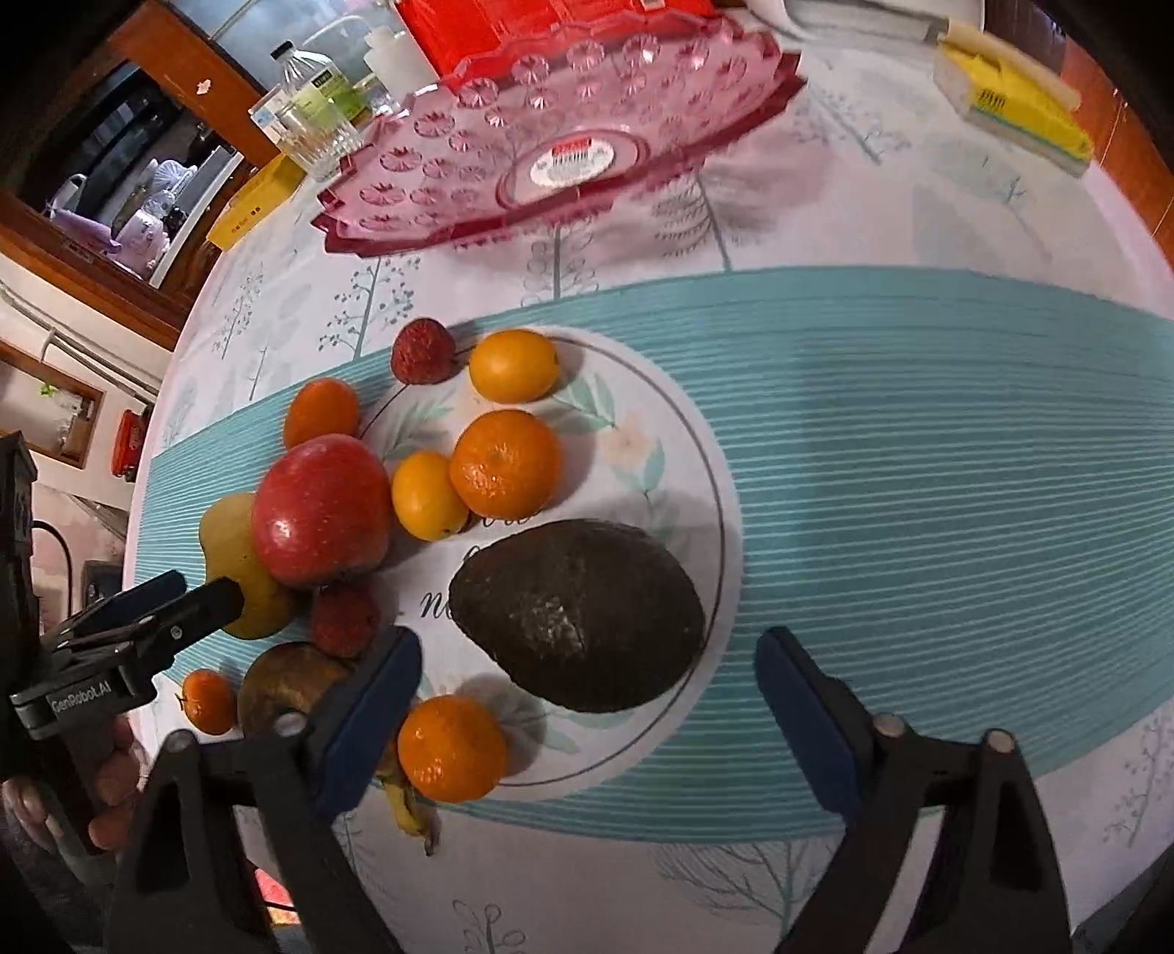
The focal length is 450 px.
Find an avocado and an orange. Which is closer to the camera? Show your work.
Avocado: pixel (588, 614), depth ≈ 11.2 cm
Orange: pixel (507, 459), depth ≈ 14.6 cm
Depths: 11.2 < 14.6
Closer: avocado
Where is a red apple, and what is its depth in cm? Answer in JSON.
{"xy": [323, 501], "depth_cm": 14.4}
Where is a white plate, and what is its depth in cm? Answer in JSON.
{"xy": [642, 455], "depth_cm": 16.5}
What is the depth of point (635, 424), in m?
0.17
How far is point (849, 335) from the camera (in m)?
0.15
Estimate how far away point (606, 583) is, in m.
0.11
